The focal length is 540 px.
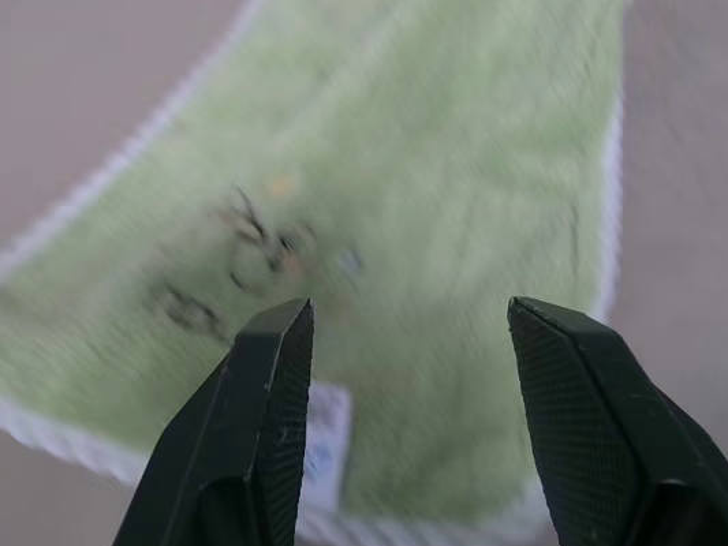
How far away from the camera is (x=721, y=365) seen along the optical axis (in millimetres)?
150

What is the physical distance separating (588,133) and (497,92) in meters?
0.036

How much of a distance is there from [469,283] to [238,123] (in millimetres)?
109

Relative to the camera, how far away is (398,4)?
229 millimetres

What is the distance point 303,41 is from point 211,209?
100 mm

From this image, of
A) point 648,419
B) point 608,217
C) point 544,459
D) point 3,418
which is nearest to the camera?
point 648,419

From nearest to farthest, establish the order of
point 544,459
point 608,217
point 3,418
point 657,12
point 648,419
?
point 648,419, point 544,459, point 3,418, point 608,217, point 657,12

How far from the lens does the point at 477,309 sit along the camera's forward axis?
0.511ft

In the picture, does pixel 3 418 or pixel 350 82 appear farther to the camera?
pixel 350 82

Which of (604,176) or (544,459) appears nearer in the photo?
(544,459)

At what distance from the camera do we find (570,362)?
7.6 centimetres

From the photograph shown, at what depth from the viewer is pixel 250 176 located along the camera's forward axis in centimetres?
18.0

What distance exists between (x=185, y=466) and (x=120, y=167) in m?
0.165

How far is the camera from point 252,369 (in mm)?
73

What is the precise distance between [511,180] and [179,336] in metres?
0.114

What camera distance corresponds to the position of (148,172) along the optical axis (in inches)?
7.68

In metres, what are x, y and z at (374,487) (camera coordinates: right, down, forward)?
(0.003, 0.053, 0.131)

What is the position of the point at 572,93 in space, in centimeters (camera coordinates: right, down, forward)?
(7.7, -6.7, 19.9)

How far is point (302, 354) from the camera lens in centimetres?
10.1

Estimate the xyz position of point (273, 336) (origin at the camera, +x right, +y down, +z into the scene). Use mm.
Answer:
(-13, 9, 80)

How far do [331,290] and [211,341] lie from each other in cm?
3.8

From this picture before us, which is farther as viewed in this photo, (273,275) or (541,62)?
(541,62)

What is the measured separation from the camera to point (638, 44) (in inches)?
8.46
